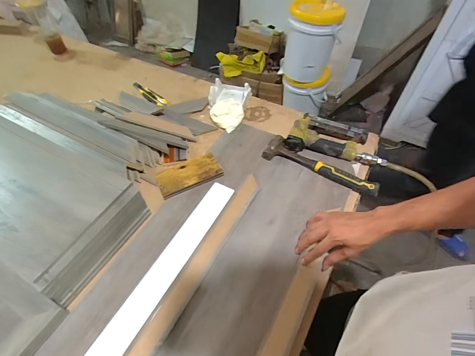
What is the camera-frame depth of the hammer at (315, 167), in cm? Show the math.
Edges: (267, 145), (378, 186)
True span parallel to the image plane ≈ 29.0 cm
Span in pixels = √((378 − 267)² + (186 − 145)²) = 118 px
Focal length ≈ 270 px
Distance = focal length × true span ÷ span in pixels = 270 × 29.0 ÷ 118 = 66.4 cm
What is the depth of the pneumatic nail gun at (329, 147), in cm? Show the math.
Edges: (289, 133), (387, 161)
True span parallel to the image plane ≈ 26.7 cm
Span in pixels = √((387 − 289)² + (161 − 133)²) = 102 px
Distance = focal length × true span ÷ span in pixels = 270 × 26.7 ÷ 102 = 70.7 cm
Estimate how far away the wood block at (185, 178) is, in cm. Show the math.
Edges: (158, 186), (217, 161)
True span parallel to the image plane ≈ 15.8 cm
Span in pixels = √((217 − 158)² + (186 − 161)²) = 64 px
Distance = focal length × true span ÷ span in pixels = 270 × 15.8 ÷ 64 = 66.7 cm
